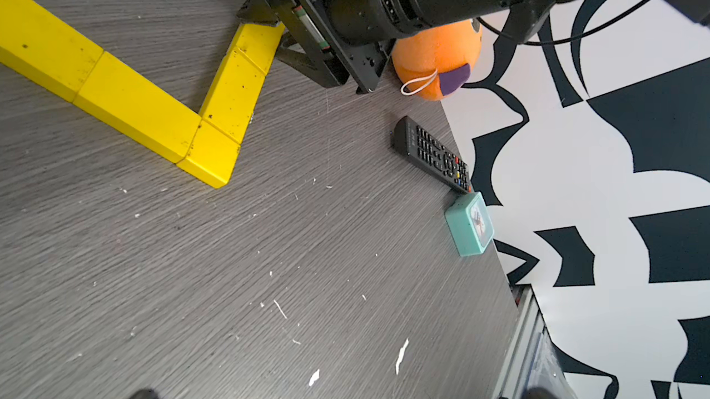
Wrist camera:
how far apart the black remote control @ (426, 152) and the orange plush toy @ (433, 59)
Use a full sentence. Measured in 3D, the distance from the black remote control @ (426, 152) to the orange plush toy @ (433, 59) is 3.8 inches.
how wide the short yellow brick @ (118, 96) is? Tell me briefly. The short yellow brick @ (118, 96) has a width of 1.3 inches.
Is it the short yellow brick @ (118, 96) or the orange plush toy @ (433, 59) that's closer to the camera? Use a full sentence. In the comparison between the short yellow brick @ (118, 96) and the orange plush toy @ (433, 59), the closer to the camera is the short yellow brick.
